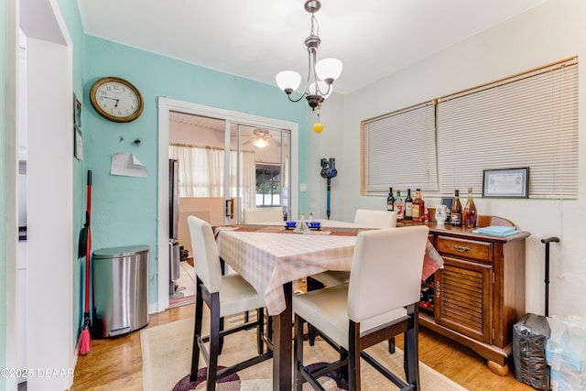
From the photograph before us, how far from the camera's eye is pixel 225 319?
8.32 feet

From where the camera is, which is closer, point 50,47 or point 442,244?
point 50,47

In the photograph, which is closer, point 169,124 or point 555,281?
point 555,281

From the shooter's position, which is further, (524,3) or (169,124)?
(169,124)

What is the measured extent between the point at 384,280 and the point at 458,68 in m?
2.35

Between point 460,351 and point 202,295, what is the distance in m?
1.95

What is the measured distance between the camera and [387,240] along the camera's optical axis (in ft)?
3.86

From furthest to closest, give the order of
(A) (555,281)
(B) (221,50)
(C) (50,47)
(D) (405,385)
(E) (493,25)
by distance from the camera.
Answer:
(B) (221,50)
(E) (493,25)
(A) (555,281)
(C) (50,47)
(D) (405,385)

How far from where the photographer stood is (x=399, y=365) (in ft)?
6.05

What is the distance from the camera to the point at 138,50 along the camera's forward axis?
2.63 m

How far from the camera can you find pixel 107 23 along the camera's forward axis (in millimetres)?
2266

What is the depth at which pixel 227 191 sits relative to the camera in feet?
10.6

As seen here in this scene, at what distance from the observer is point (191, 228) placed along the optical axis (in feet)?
5.30

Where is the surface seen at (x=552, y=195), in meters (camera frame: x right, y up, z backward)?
(1.88, 0.00, -1.93)

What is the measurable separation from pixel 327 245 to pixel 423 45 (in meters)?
2.32

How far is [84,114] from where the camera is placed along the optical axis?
234 cm

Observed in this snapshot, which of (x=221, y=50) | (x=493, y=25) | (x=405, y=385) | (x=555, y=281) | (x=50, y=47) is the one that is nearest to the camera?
(x=405, y=385)

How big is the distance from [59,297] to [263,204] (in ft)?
7.39

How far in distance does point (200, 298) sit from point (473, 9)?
2902 mm

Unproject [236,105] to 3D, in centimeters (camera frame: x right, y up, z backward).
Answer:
(-67, 107, -319)

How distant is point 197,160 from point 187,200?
60cm

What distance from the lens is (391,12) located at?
2090 millimetres

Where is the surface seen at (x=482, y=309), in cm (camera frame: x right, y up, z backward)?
(131, -79, -185)
